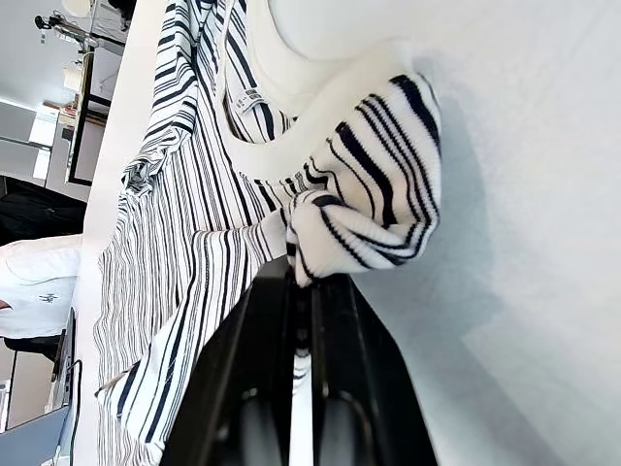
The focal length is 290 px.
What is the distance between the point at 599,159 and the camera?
0.06 metres

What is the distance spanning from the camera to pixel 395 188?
7.5 centimetres

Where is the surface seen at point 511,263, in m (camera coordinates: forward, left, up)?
(0.070, -0.047, -0.003)

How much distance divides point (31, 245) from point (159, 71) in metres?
0.86

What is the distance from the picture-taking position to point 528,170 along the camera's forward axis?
70 mm

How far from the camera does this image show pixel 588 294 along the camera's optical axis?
60 mm

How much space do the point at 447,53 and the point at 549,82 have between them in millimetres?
30

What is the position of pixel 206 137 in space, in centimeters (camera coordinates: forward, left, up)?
(21.0, 7.6, 8.0)

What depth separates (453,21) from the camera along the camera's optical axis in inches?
3.47

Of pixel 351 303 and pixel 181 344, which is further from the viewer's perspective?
pixel 181 344

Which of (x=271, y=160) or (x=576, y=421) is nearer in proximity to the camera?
(x=576, y=421)

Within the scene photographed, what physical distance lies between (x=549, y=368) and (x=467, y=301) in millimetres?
21

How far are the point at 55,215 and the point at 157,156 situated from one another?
3.344ft

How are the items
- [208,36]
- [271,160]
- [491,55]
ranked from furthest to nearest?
1. [208,36]
2. [271,160]
3. [491,55]

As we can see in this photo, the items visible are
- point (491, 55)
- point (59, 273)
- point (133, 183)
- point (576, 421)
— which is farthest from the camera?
point (59, 273)

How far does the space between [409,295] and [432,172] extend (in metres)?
0.03

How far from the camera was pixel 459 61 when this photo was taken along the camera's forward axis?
0.277 feet

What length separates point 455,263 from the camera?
77mm

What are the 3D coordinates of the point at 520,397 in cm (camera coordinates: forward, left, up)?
(6.6, -4.7, -3.3)

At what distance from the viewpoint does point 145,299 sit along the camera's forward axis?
0.27 metres

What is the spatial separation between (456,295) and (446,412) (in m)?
0.03

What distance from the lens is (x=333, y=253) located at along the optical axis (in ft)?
0.23

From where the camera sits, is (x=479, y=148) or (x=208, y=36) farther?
(x=208, y=36)
